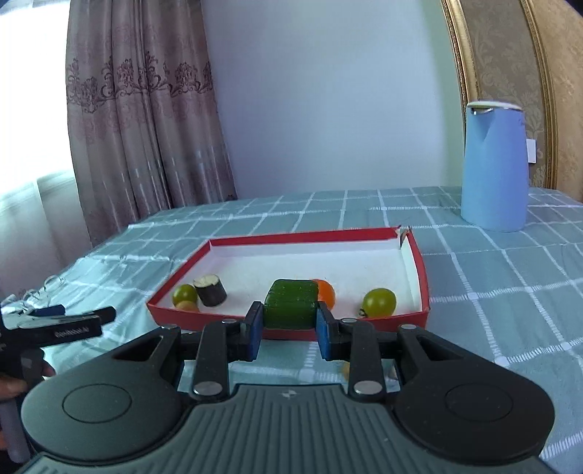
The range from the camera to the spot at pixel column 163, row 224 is 72.3 cm.
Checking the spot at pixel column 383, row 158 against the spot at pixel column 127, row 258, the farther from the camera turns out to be the spot at pixel column 383, row 158.
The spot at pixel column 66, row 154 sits 79.0 cm from the camera.
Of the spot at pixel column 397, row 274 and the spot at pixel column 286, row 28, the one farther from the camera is the spot at pixel column 286, row 28.
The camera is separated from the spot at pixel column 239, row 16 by 106.1 cm.
